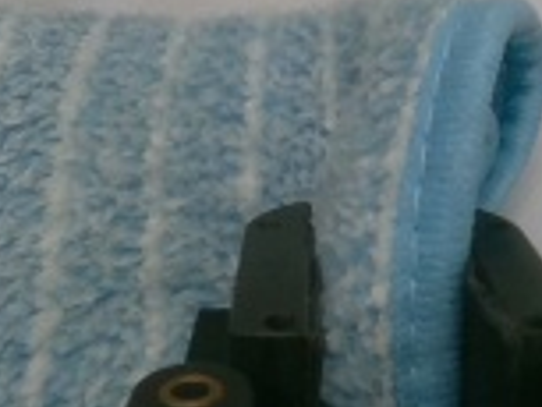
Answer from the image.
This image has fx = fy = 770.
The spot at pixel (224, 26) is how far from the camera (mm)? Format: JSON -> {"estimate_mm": 118}
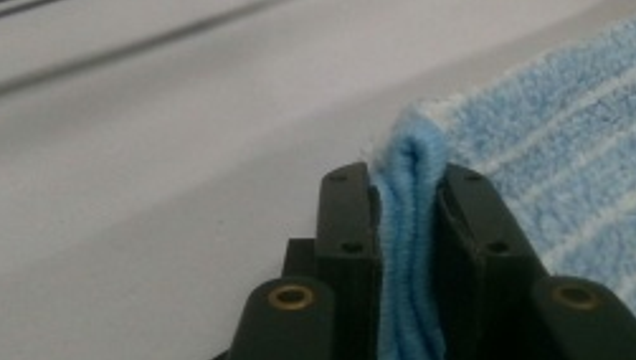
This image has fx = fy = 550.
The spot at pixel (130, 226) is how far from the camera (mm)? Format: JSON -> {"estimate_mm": 115}
